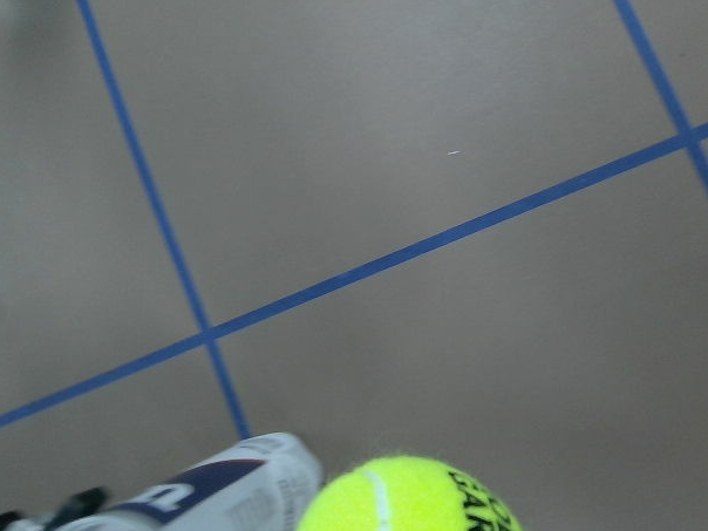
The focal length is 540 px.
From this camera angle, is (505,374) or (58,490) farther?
(58,490)

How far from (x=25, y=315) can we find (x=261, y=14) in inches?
12.87

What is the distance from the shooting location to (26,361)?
0.470 meters

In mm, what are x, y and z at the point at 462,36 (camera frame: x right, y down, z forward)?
(82, -174, 410)

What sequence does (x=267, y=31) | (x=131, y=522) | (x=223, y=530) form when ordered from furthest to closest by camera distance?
(x=267, y=31) → (x=223, y=530) → (x=131, y=522)

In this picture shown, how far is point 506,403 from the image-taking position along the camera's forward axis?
0.389 metres

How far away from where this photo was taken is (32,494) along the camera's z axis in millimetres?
462

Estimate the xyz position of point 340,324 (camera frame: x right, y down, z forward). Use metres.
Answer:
(-0.010, 0.045, 0.417)

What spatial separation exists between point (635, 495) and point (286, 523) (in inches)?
9.42

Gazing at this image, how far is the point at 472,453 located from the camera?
15.43 inches

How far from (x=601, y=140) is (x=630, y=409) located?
0.629 ft

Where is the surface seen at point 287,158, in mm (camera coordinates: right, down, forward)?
(-53, -85, 433)

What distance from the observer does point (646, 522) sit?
36.7cm

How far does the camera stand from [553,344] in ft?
1.263

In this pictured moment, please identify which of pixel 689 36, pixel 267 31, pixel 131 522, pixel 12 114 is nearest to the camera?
pixel 131 522

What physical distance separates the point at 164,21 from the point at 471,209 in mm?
303

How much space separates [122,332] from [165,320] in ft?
0.133

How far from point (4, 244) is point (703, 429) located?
0.574m

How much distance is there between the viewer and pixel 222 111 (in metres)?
0.446

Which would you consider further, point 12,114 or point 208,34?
point 12,114

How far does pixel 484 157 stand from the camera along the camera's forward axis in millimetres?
402

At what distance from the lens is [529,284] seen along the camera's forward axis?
0.390 m

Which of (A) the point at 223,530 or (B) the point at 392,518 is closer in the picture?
(B) the point at 392,518
